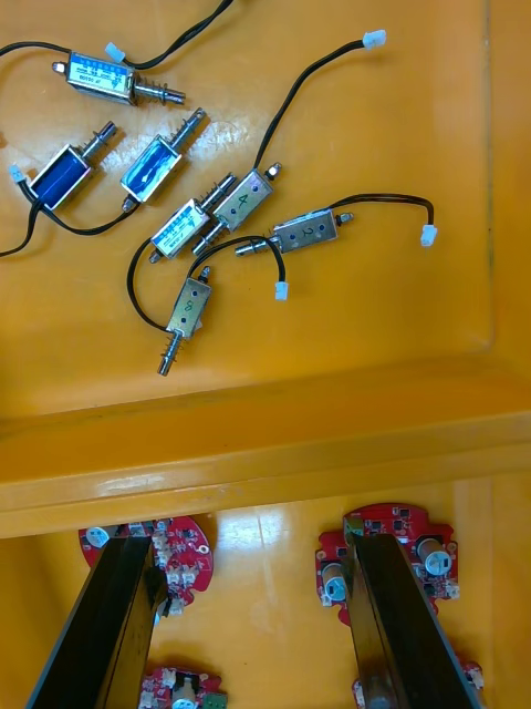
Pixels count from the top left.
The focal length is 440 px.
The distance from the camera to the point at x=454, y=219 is 22.5cm.
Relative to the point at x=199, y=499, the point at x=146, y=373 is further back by 5.1cm.
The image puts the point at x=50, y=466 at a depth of 20.8cm.
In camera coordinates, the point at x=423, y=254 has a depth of 23.0cm.
